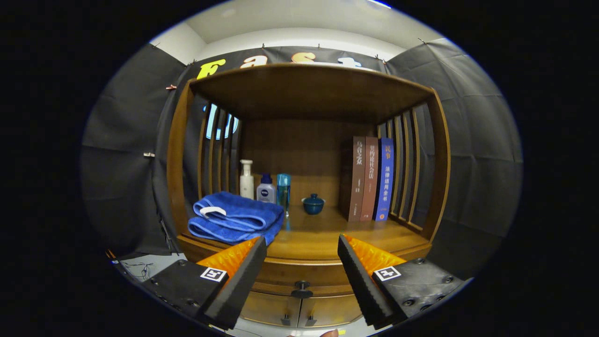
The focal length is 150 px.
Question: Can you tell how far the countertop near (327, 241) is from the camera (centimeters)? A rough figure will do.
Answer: Roughly 29 cm.

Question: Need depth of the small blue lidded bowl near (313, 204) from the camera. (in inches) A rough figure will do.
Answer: Around 17 in.

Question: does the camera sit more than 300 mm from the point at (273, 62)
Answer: Yes

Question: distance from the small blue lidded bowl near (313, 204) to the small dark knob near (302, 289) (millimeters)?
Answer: Around 284 mm.

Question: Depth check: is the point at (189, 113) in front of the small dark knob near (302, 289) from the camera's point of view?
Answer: No

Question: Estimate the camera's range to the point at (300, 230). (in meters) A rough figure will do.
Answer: It's about 0.34 m away.

